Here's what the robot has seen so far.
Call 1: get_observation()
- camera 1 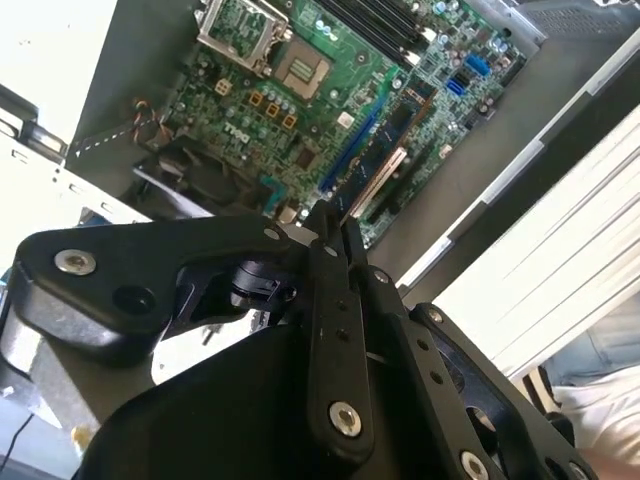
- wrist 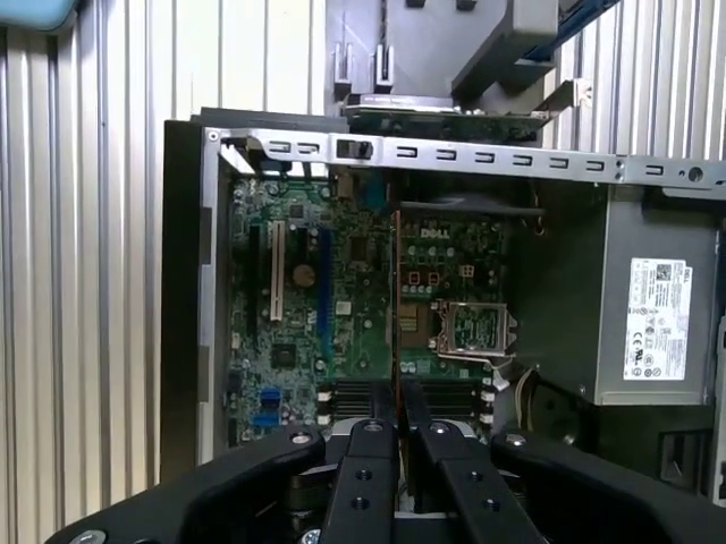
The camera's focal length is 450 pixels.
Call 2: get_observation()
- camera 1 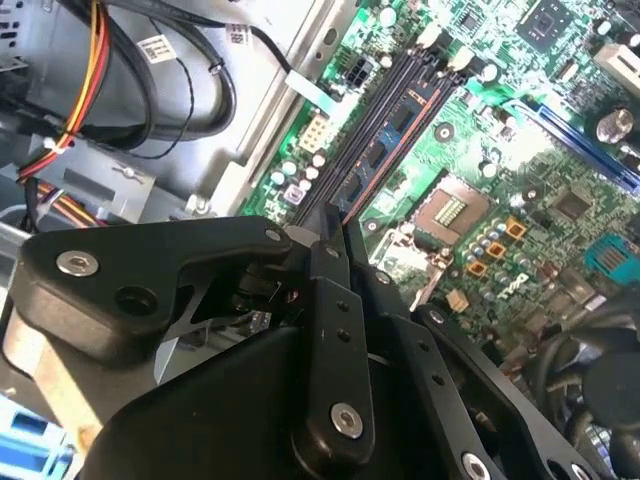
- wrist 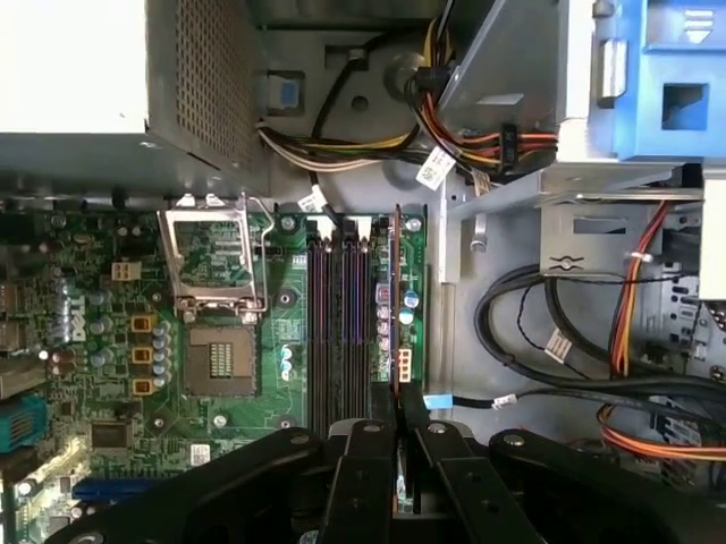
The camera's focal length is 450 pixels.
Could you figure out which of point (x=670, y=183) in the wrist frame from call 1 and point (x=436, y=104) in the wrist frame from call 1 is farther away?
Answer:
Point (x=436, y=104) in the wrist frame from call 1
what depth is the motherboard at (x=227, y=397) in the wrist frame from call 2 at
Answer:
0.263 m
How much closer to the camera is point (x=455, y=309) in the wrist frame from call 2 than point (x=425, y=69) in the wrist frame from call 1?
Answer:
0.126 m
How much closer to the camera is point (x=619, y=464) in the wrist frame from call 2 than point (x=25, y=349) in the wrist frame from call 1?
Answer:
0.148 m
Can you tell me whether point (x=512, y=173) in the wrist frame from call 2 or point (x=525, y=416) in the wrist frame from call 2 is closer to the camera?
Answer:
Point (x=512, y=173) in the wrist frame from call 2
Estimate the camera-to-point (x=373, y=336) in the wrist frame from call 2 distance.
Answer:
0.256 m
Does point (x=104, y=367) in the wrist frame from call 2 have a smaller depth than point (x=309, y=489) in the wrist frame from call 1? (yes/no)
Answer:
No
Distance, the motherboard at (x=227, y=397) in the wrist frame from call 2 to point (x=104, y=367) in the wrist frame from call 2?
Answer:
0.075 m
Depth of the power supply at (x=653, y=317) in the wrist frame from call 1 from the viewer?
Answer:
0.283 m
